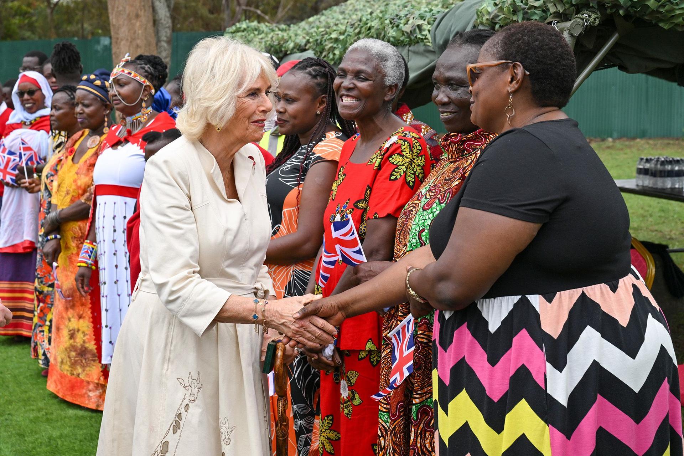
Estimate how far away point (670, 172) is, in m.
6.516
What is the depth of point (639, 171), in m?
7.016
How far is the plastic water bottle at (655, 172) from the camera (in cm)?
668.0
